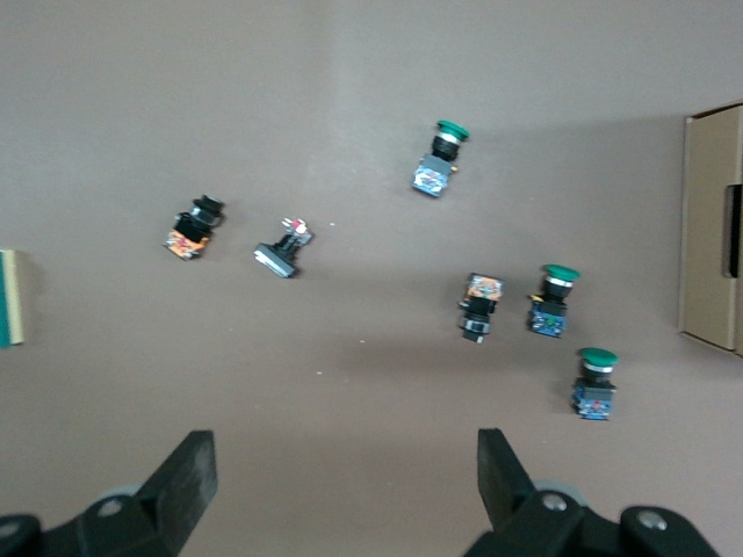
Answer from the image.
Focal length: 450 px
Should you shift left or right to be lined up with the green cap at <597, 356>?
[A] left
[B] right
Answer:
[B]
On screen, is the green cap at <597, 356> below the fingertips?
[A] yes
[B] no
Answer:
[B]
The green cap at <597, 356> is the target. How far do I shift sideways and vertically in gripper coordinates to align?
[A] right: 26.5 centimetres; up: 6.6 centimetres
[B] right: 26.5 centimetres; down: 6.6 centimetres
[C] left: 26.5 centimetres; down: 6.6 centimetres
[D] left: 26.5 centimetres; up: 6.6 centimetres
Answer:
[B]
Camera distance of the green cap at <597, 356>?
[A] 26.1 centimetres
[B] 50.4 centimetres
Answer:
[B]
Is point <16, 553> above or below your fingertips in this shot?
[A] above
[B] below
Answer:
[B]
